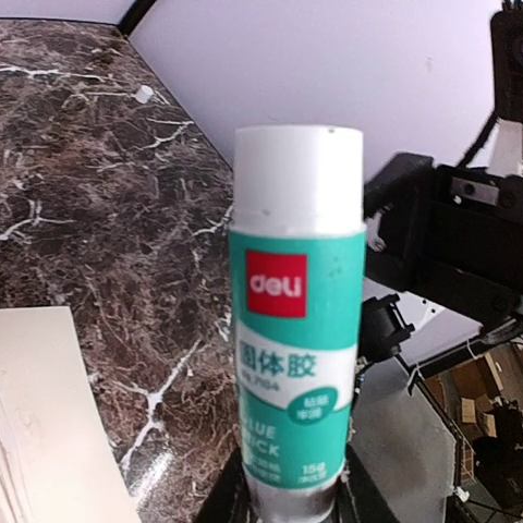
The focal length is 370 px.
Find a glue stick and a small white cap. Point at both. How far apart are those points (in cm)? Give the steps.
Glue stick: pixel (298, 242), depth ~ 5.5 cm
Small white cap: pixel (298, 173), depth ~ 5.3 cm
Gap in the image plane ~ 1.0 cm
Depth gap = 5.5 - 5.3 = 0.2 cm
Distance = sqrt(gap in the image plane**2 + depth gap**2) = sqrt(1.0**2 + 0.2**2) = 1.0 cm
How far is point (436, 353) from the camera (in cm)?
75.5
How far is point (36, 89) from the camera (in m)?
0.391
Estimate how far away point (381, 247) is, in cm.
17.5
